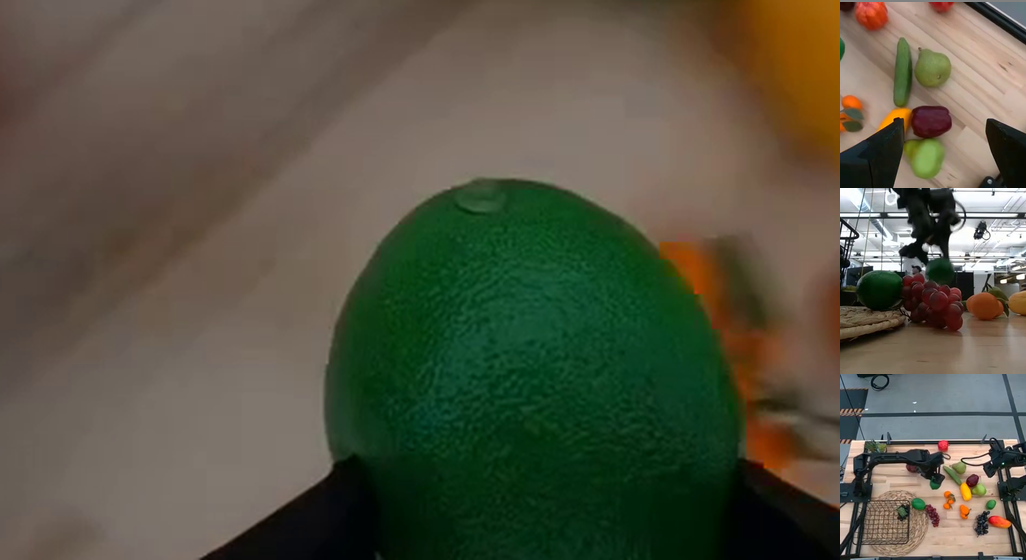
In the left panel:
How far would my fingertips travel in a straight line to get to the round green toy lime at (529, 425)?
0.024 m

